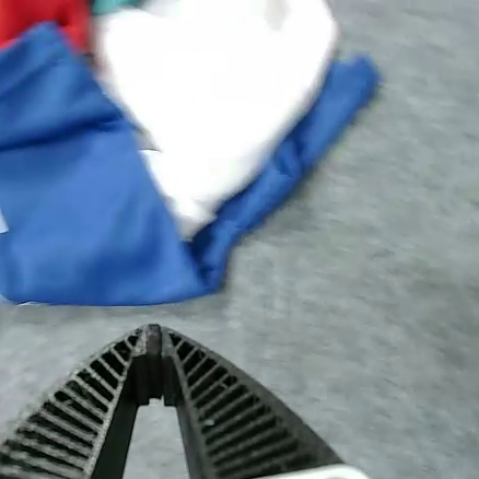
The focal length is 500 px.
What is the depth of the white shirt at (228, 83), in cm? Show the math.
Real size ~ 12.6 cm
Opposite edges: (142, 129), (336, 27)
Size in the image = sqrt((336 - 142)**2 + (129 - 27)**2) = 219 px
Distance from the camera = focal length * real size / size in the image = 500 * 12.6 / 219 = 28.8 cm
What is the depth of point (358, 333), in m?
0.246
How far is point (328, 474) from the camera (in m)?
0.077
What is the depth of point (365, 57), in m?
0.270
